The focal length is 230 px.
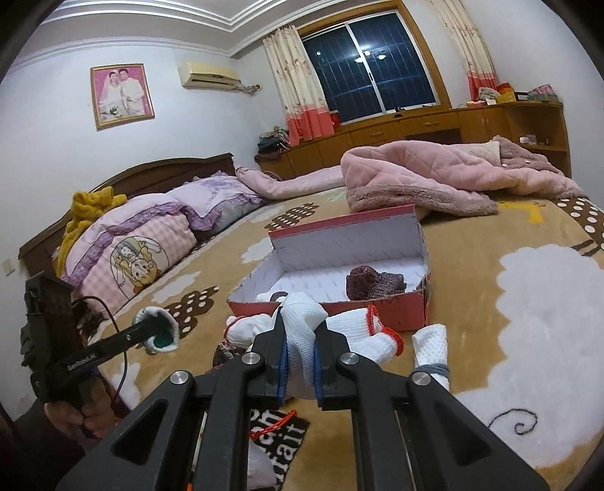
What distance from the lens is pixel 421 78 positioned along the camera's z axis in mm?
1894

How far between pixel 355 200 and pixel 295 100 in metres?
2.438

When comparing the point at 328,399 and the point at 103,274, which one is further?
the point at 103,274

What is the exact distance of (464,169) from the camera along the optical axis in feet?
1.472

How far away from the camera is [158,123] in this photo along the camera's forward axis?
1480mm

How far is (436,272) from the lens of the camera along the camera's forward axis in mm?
293

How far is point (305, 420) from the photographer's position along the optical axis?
0.177 meters

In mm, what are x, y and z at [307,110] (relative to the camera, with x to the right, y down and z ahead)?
(57, -1623, 2268)

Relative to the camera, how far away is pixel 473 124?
1467 millimetres

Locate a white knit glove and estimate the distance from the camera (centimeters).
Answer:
[302,332], 9.9 centimeters

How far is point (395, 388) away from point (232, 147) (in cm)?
266.7

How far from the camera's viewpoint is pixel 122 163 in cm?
123.2

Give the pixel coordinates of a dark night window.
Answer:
[372, 64]

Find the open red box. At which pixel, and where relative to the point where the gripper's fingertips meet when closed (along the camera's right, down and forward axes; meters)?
(399,309), offset (0.098, 0.020, 0.088)

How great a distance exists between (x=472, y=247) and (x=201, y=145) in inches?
90.48

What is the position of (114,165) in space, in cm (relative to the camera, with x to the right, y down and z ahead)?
(-135.7, -64.0, 117.6)

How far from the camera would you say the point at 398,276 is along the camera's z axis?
26.1cm

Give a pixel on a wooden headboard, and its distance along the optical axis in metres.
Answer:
(150,174), 1.416 metres

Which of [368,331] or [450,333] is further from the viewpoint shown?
[450,333]

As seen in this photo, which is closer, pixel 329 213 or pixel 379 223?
pixel 379 223

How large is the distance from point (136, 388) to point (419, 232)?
1.753ft
